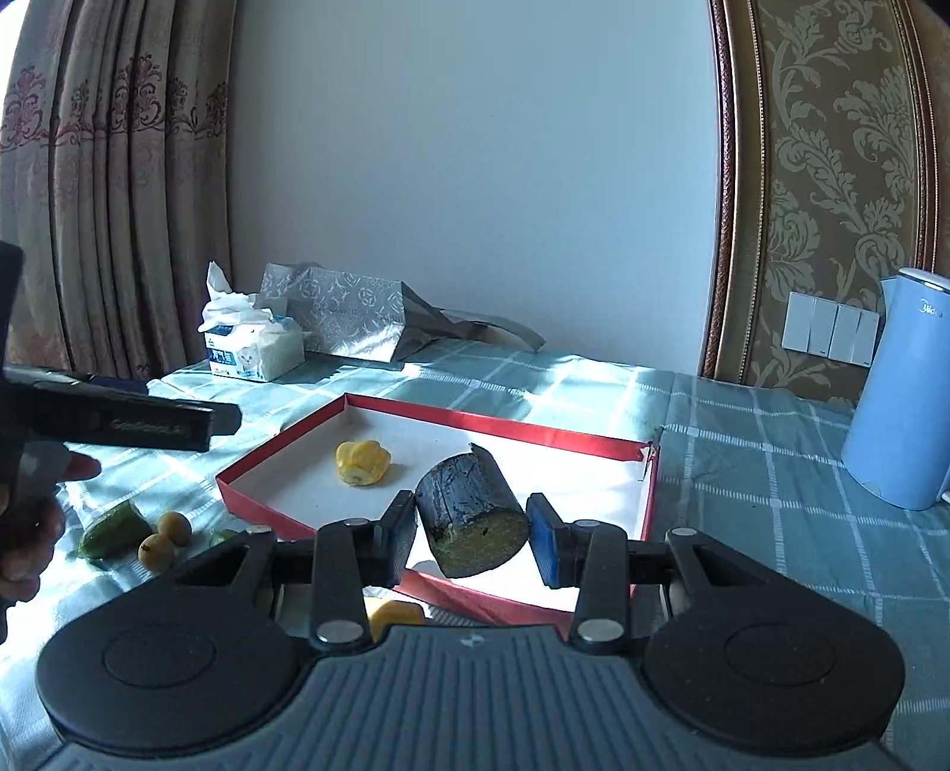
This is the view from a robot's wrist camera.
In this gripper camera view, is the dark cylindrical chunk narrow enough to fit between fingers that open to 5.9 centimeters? yes
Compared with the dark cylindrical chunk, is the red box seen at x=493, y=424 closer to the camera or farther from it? farther
